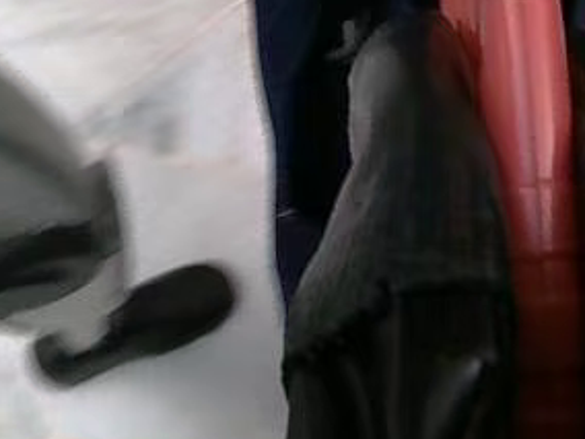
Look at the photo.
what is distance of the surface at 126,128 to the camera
Around 85.0 centimeters.
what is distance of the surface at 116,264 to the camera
Around 48.9 centimeters.
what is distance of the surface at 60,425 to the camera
Around 75.2 centimeters.
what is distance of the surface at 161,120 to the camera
Around 84.9 centimeters.
